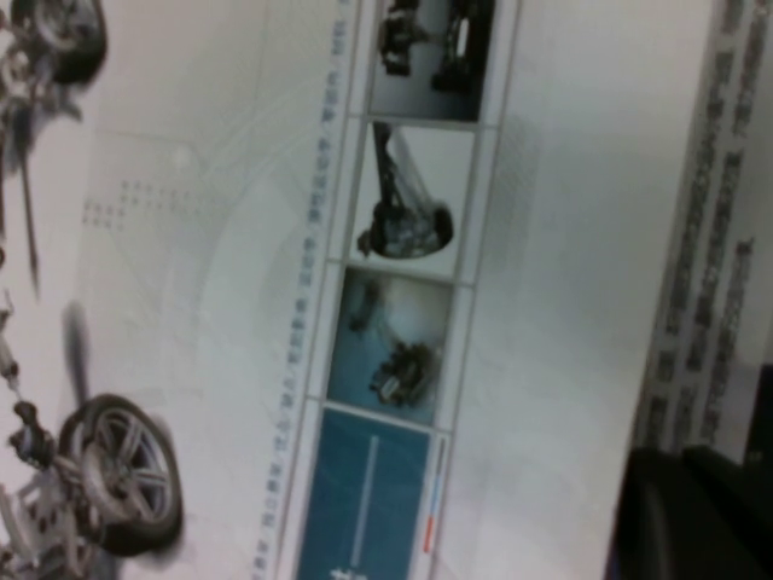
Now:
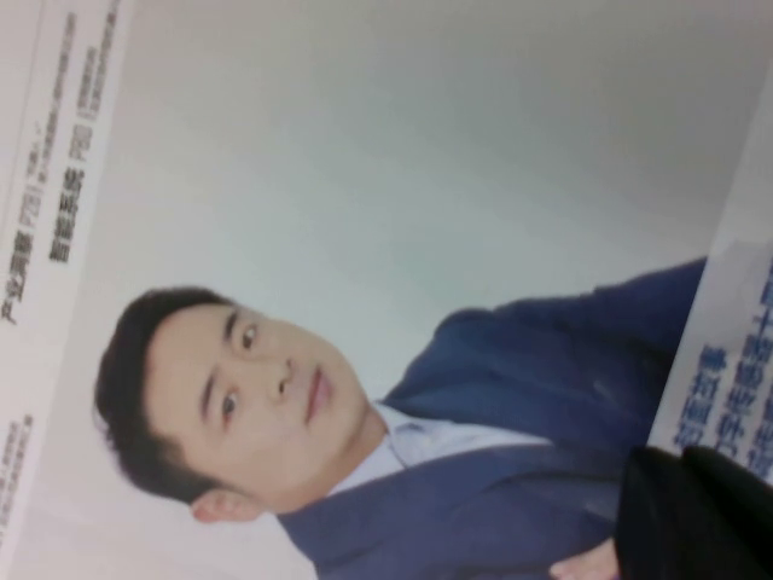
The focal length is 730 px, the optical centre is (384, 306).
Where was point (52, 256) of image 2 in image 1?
out of view
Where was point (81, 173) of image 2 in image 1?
out of view
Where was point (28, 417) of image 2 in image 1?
out of view
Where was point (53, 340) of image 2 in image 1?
out of view
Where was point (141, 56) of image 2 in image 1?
out of view
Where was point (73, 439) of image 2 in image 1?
out of view
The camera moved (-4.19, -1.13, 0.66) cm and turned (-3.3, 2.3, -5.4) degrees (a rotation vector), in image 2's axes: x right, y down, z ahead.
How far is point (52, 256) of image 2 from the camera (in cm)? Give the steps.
Same point in image 1: out of view, so can't triangulate
Depth by eye: about 17.2 cm
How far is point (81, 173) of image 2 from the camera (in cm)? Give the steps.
Same point in image 1: out of view, so can't triangulate
Depth by eye: about 16.8 cm
